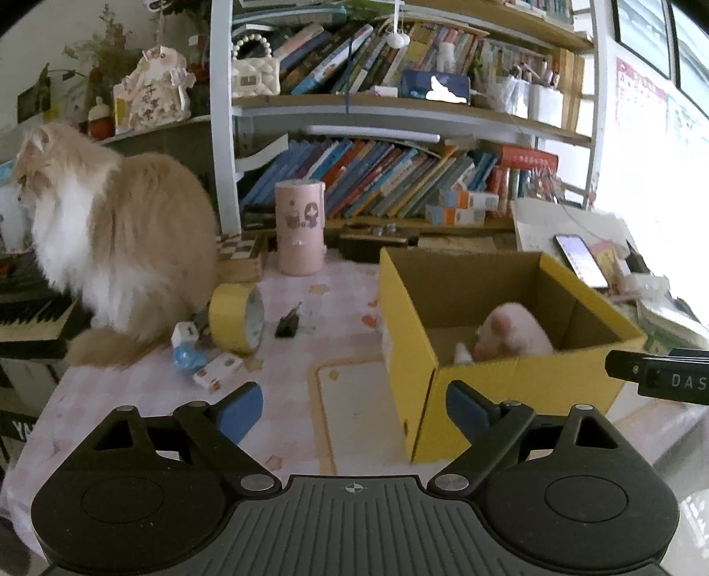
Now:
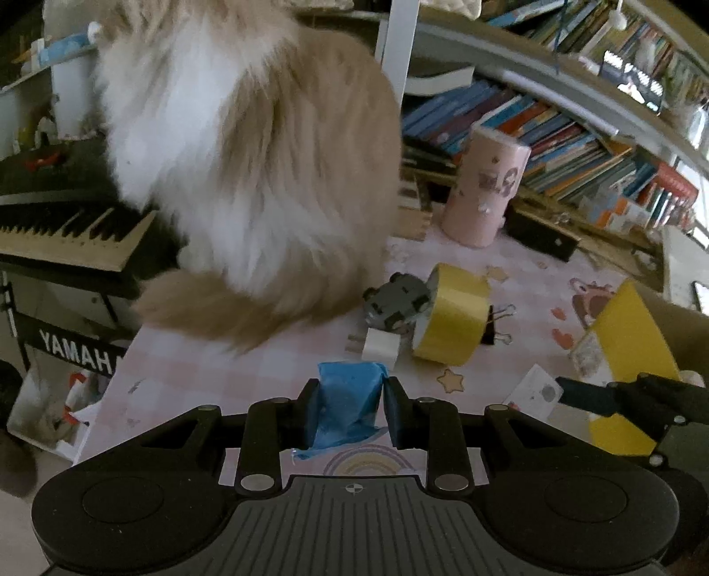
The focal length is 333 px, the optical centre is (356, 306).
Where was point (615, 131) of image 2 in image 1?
[436, 137]
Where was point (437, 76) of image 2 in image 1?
[260, 151]
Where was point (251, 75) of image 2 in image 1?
[98, 197]
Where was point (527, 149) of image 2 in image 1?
[320, 184]
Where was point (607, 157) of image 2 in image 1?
[437, 163]
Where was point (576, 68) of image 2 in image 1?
[374, 98]
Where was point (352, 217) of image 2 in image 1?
[165, 269]
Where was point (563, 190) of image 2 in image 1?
[404, 206]
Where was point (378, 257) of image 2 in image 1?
[201, 293]
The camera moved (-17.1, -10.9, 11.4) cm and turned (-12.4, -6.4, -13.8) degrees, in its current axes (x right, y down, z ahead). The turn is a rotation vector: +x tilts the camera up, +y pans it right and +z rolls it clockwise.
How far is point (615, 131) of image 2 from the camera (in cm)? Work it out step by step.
Same point in image 1: (436, 137)
Lens distortion: too large to triangulate
Depth ≈ 45.9 cm
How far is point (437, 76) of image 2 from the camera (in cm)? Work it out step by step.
Same point in image 1: (260, 151)
Lens distortion: too large to triangulate
Depth ≈ 44.1 cm
